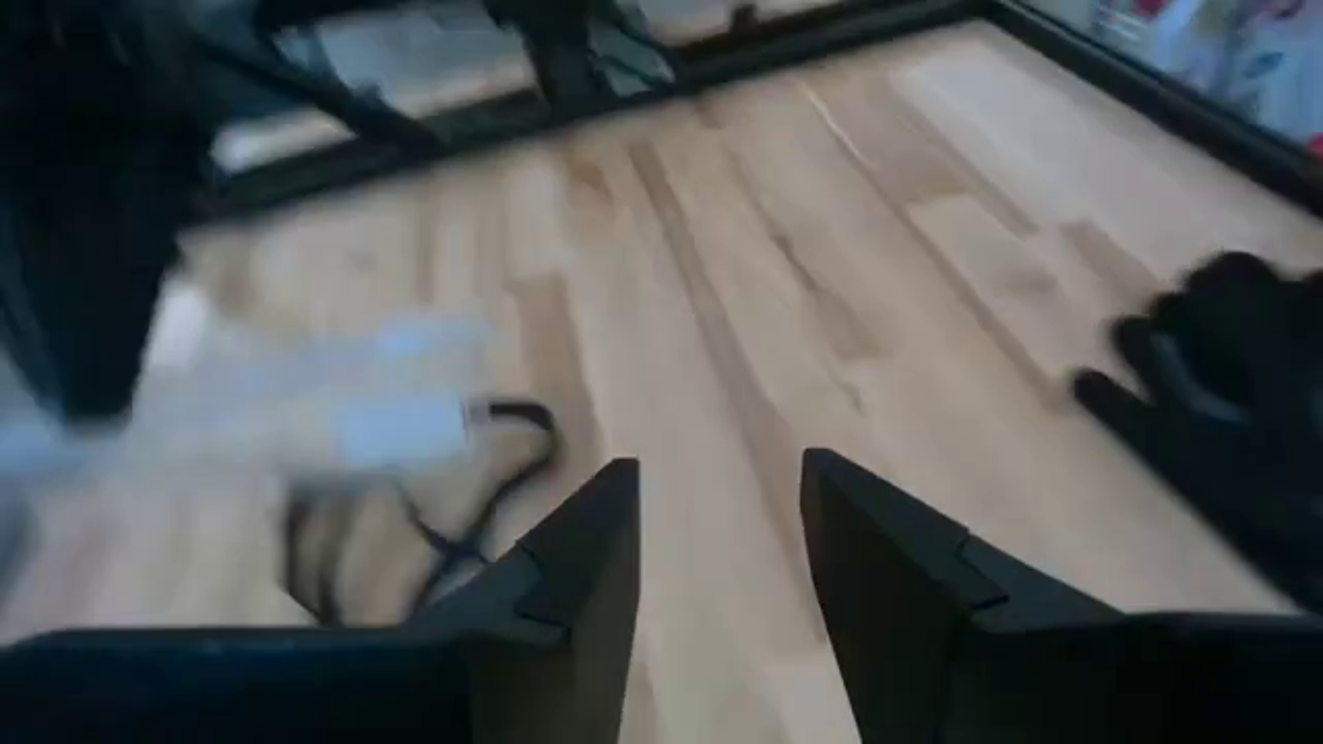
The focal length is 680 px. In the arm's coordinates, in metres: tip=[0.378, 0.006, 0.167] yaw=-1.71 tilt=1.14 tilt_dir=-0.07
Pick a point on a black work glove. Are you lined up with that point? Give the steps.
Black work glove: pixel (1220, 350)
Where the gripper would land if lowered straight down: below the image
Error right in the image ~ 0.218 m
Error up in the image ~ 0.150 m
Image right, in the arm's axes = (cos(yaw), sin(yaw)) = (cos(-1.71), sin(-1.71)) = (-0.139, -0.990)
Image up, in the arm's axes = (-sin(yaw), cos(yaw)) = (0.990, -0.139)
Move = error right * image right + error up * image up = 0.218 * (-0.139, -0.990) + 0.150 * (0.990, -0.139) = (0.118, -0.237) m
Goal = tip + move = (0.378, 0.006) + (0.118, -0.237) = (0.496, -0.231) m
Distance to move = sqrt(0.118**2 + (-0.237)**2) = 0.265 m
Lined up (within 0.02 m)? 0.265 >= 0.02, so no
